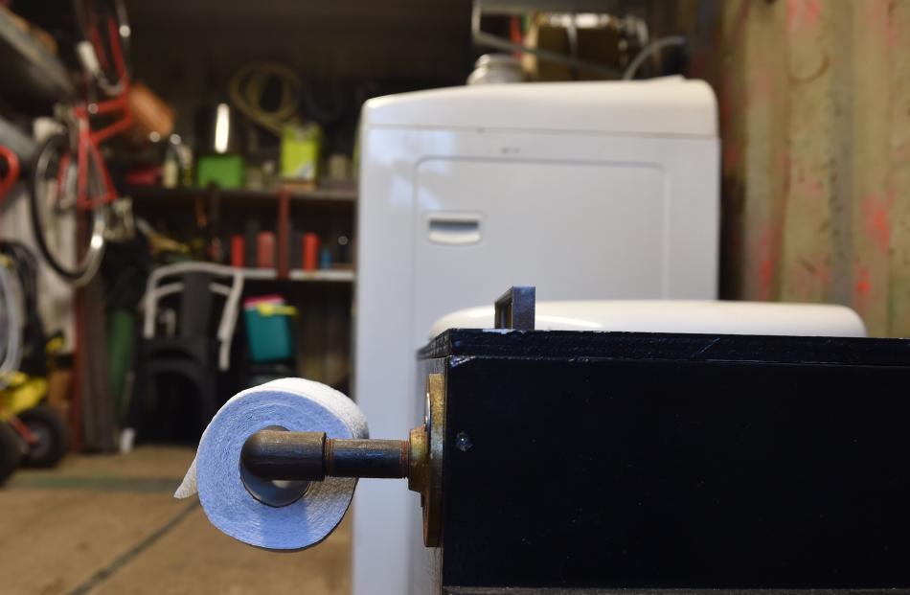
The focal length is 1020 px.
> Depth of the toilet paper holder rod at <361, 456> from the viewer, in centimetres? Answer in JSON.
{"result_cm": 64.3}
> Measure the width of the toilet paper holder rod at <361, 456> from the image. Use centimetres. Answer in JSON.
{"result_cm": 12.7}
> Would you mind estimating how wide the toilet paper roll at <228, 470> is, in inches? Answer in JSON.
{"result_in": 4.1}
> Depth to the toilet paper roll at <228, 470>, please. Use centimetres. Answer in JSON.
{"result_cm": 65.1}
